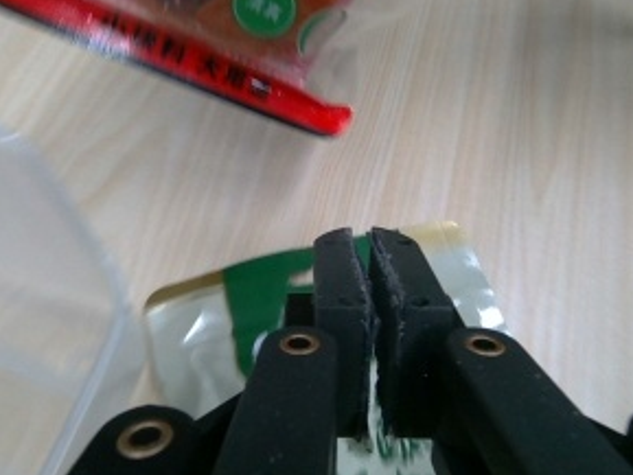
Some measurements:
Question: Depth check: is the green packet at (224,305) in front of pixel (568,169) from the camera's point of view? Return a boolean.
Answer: true

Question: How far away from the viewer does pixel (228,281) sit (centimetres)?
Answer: Relative to the camera, pixel (228,281) sits at a depth of 17.8 centimetres.

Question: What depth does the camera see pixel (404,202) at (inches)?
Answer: From where the picture was taken, pixel (404,202) is about 8.0 inches away.

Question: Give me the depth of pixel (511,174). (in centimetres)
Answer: Pixel (511,174) has a depth from the camera of 21.3 centimetres.

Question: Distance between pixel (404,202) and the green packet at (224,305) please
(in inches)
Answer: Measured in 3D, the distance from pixel (404,202) to the green packet at (224,305) is 3.4 inches.

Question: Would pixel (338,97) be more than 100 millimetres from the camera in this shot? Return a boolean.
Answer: true

